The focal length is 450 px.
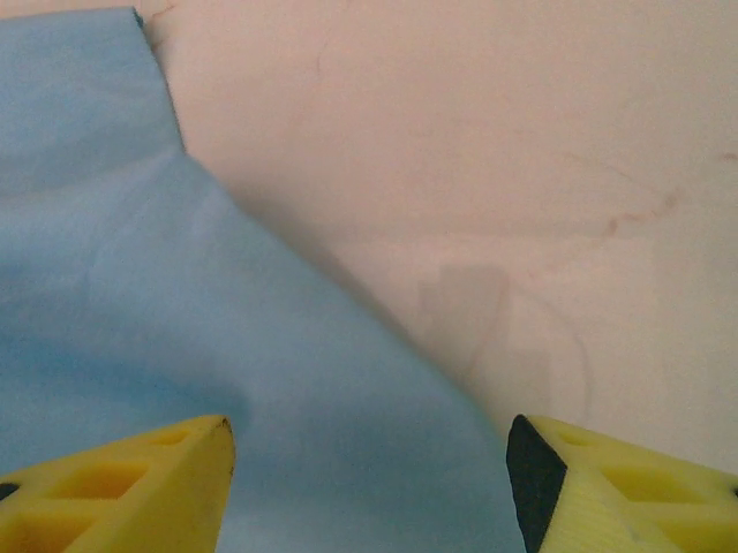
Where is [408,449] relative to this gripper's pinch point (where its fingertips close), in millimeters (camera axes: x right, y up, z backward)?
(12, -23, -53)

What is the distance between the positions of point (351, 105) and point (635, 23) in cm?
9.4

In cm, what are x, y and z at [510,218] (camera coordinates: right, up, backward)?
(4.6, 1.9, -14.6)

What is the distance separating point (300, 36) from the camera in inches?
6.40

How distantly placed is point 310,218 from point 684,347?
12.4 cm

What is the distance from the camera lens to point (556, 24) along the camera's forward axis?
145 mm

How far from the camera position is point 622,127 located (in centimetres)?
14.0

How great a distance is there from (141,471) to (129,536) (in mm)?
16

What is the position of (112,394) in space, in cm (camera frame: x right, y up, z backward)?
(-9.3, -4.3, -16.4)

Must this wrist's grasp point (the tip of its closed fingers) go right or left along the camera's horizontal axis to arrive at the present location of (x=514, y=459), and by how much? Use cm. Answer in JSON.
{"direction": "right", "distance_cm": 2.9}

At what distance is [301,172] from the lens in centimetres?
16.0

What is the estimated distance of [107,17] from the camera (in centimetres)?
17.2

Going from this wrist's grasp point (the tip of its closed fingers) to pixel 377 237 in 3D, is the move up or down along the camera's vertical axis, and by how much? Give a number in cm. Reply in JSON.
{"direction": "up", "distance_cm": 4.7}

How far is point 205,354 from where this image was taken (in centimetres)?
16.0

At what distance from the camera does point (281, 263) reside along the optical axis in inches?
6.08

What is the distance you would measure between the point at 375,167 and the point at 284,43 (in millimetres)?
59

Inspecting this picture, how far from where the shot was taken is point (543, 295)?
0.143 metres

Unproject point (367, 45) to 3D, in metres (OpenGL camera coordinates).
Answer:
(0.000, 0.081, -0.157)

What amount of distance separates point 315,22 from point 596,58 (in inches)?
3.78

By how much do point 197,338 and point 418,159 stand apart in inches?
3.89

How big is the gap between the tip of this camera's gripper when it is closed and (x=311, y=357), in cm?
6.3

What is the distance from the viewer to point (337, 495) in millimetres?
150
